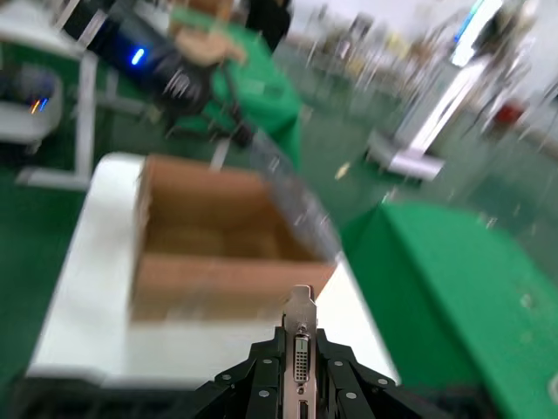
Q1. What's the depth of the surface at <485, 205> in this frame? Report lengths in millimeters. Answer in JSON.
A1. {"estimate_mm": 3551}

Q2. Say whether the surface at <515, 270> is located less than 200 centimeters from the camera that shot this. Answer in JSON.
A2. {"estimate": true}

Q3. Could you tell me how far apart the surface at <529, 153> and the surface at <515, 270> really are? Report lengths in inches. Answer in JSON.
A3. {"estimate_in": 250.7}

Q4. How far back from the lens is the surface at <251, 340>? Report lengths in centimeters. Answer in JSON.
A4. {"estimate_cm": 59.8}

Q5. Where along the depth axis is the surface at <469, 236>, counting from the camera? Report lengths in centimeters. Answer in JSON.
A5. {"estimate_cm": 127.3}

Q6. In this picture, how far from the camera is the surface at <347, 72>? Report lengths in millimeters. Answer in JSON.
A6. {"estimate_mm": 5513}

